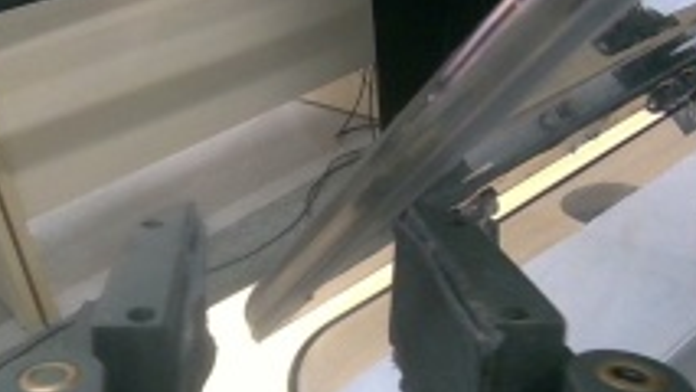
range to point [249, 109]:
1.60 m.
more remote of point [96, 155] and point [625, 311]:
Point [96, 155].
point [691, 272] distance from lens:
0.26 m.
